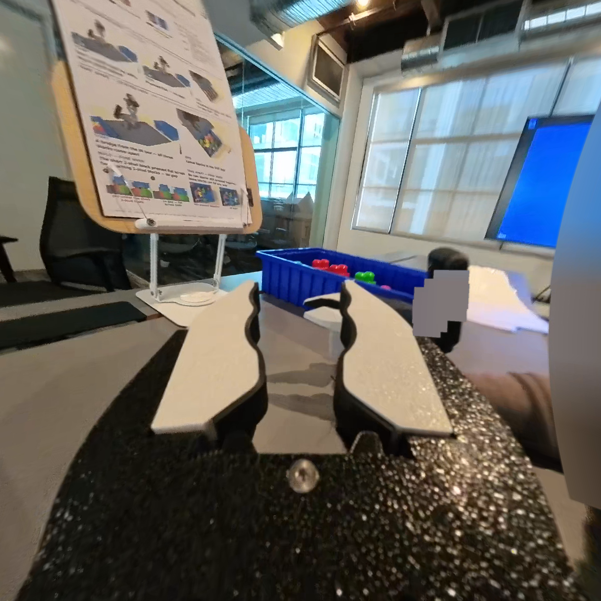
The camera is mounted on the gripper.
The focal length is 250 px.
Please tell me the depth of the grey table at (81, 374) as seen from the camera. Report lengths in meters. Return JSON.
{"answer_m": 0.299}
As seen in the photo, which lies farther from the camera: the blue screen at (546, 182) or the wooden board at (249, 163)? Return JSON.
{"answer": "blue screen"}
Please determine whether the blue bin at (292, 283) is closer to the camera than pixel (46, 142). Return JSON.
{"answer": true}
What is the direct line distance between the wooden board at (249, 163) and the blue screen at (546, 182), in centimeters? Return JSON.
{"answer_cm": 264.1}
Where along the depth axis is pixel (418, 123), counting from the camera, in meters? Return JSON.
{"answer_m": 3.730}
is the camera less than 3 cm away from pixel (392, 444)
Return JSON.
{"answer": false}
